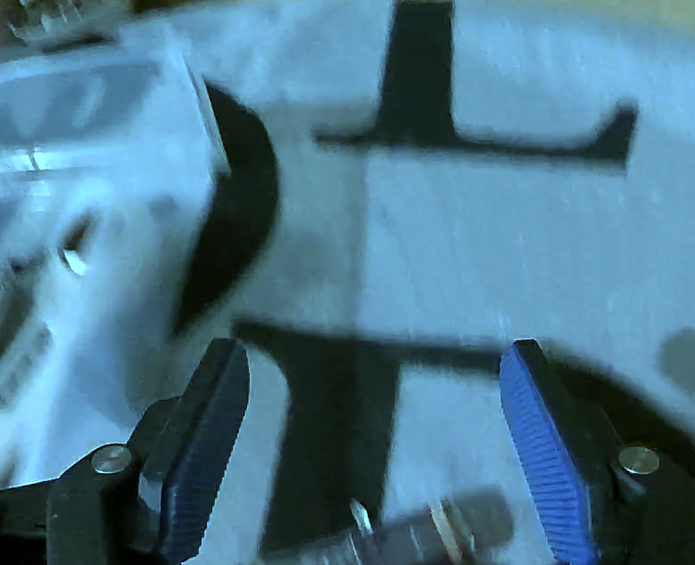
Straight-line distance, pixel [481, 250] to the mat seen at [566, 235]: 4.1 centimeters.
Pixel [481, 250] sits 23.4 centimeters from the camera.
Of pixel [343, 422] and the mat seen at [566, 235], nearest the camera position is pixel [343, 422].
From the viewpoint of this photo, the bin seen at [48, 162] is 27.7 centimeters away.
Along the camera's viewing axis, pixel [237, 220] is 25.5 centimeters out.
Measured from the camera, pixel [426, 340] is 21.4 centimeters away.
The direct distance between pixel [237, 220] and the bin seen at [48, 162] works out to 12.7 centimeters.
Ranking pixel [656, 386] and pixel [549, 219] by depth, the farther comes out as pixel [549, 219].
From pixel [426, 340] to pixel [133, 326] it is 12.5 centimeters.
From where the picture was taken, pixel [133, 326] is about 22.8 centimeters away.
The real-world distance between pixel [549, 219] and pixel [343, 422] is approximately 12.9 centimeters.
